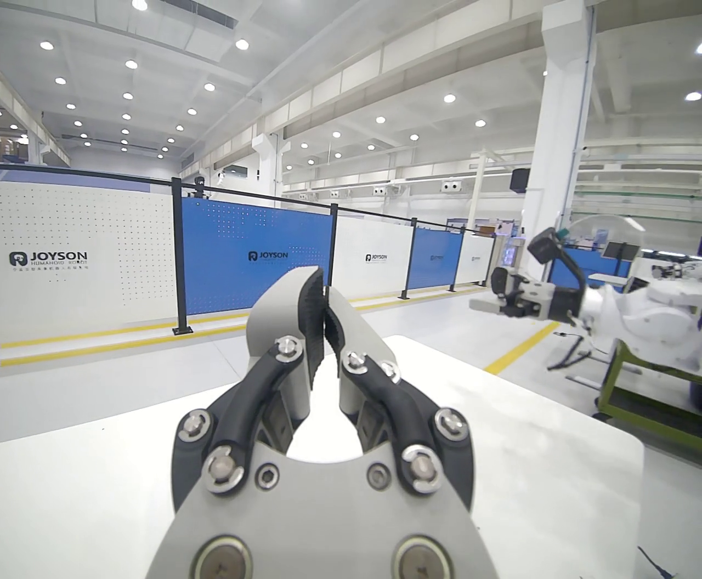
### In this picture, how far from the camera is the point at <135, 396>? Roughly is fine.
About 132 cm.

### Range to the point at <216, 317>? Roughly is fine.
About 225 cm.

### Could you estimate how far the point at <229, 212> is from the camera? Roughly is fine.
About 212 cm.

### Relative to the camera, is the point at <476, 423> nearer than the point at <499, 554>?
No.

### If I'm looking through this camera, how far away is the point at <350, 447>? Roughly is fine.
About 40 cm.

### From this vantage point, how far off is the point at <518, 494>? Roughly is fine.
About 33 cm.

